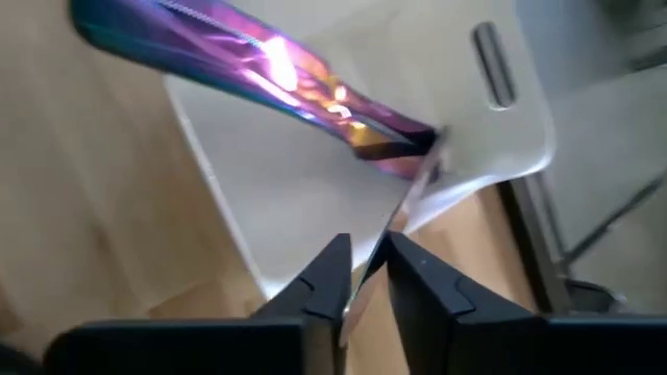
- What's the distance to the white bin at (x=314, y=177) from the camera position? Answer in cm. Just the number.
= 21.4
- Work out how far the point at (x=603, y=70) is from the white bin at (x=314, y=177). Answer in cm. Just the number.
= 216.5
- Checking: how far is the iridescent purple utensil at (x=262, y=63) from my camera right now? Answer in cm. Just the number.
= 12.2
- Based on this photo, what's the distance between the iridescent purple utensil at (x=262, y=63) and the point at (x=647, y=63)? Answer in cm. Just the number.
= 265.4
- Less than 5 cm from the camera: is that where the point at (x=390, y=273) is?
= no
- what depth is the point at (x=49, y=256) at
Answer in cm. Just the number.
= 15.5
